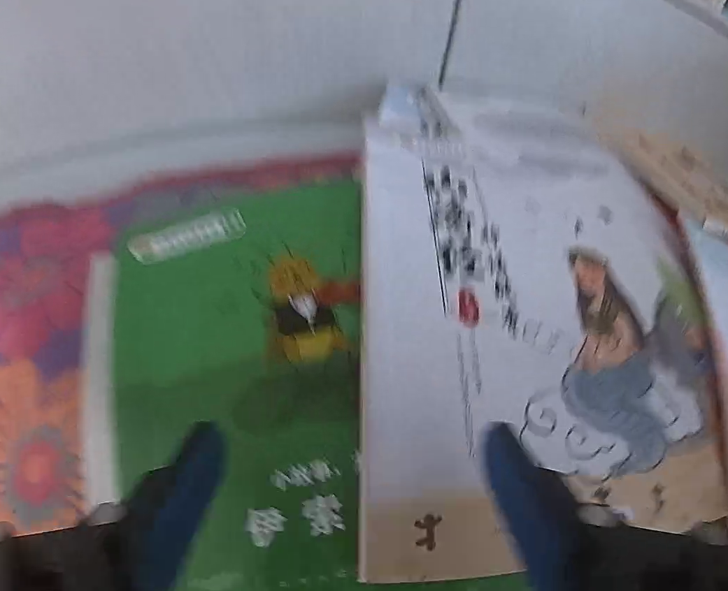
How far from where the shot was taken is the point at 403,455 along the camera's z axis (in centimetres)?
12.8

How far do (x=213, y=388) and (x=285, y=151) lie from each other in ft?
0.618

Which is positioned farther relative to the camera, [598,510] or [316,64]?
[316,64]

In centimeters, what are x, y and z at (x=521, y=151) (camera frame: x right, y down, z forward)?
(10.4, -9.6, 26.0)

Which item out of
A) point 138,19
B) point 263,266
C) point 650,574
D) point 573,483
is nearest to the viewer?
point 650,574

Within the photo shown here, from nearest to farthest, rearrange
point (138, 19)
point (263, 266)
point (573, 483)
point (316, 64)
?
point (573, 483), point (263, 266), point (138, 19), point (316, 64)

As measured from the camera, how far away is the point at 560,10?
0.825 feet

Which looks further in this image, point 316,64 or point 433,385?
point 316,64

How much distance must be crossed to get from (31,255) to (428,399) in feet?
0.756

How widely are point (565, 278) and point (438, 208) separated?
0.069 meters

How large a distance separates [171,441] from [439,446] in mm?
93

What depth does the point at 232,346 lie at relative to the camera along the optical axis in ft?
0.511

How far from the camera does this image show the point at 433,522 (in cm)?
11.7

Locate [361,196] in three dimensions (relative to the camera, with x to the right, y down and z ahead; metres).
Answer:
(-0.001, -0.046, 0.197)

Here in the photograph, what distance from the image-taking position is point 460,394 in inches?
5.67

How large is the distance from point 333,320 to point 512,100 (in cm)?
26.3

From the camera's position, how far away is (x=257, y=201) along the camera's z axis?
7.71 inches

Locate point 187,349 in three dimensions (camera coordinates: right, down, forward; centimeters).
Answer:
(-6.8, 2.0, 15.5)

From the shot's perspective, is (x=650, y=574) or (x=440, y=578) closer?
(x=650, y=574)

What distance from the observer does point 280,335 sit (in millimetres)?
159

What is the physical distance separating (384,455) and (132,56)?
283 mm

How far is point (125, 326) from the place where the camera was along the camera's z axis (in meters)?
0.160

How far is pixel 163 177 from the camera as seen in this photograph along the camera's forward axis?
0.829 ft
